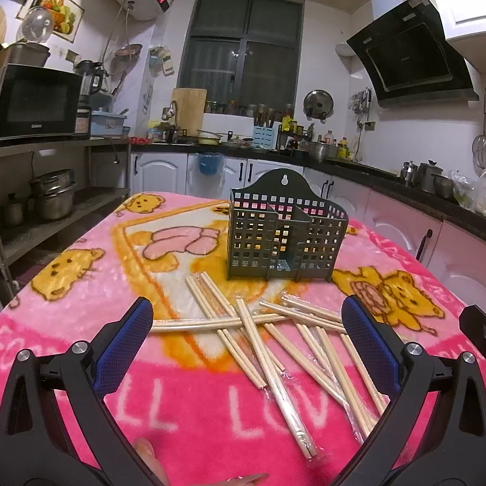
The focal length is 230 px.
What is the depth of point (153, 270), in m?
0.33
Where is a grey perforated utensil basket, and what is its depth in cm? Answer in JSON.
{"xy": [307, 228], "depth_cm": 32.1}
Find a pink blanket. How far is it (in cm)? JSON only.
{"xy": [184, 395], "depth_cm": 15.5}
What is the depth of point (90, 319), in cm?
21.1
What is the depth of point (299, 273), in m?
0.35
